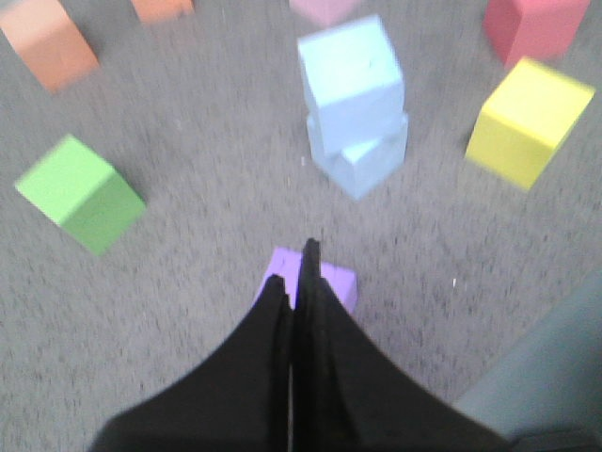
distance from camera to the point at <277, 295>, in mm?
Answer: 111
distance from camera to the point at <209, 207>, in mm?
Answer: 419
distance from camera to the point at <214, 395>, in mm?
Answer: 65
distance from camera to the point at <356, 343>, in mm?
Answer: 87
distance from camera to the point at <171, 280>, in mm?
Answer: 388
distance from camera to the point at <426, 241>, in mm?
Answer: 379
